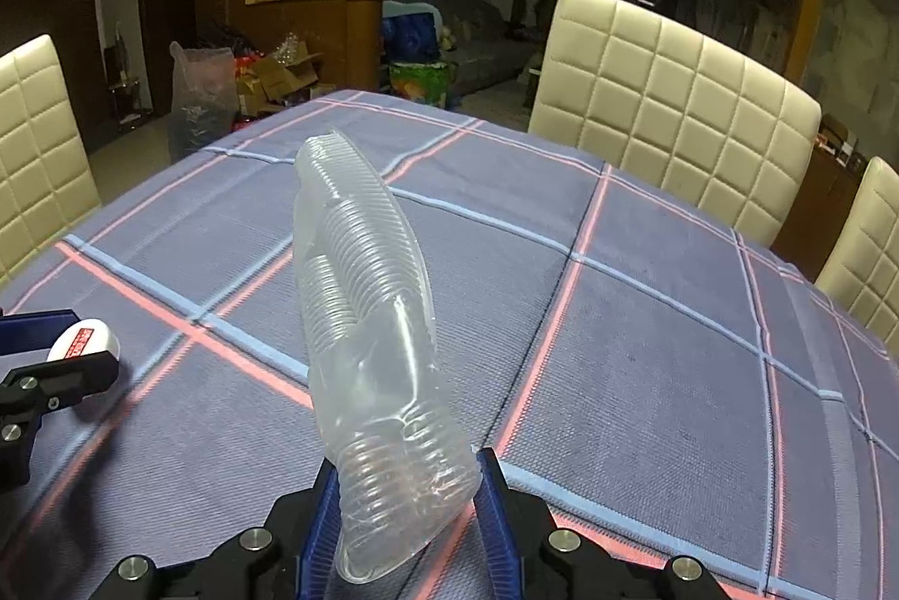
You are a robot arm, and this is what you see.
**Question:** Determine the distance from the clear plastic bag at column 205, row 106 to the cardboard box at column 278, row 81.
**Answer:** Approx. 15.8 in.

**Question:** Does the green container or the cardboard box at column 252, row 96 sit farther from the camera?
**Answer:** The green container.

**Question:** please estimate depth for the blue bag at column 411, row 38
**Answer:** Approx. 78.0 in.

